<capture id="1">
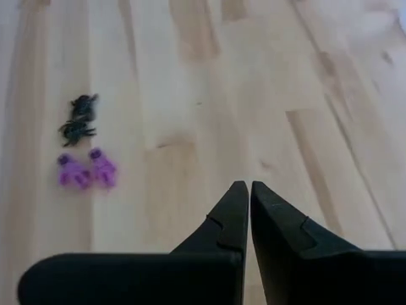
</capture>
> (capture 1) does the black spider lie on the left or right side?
left
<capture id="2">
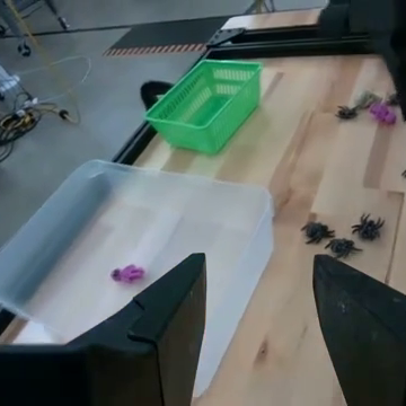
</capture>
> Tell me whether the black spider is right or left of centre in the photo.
right
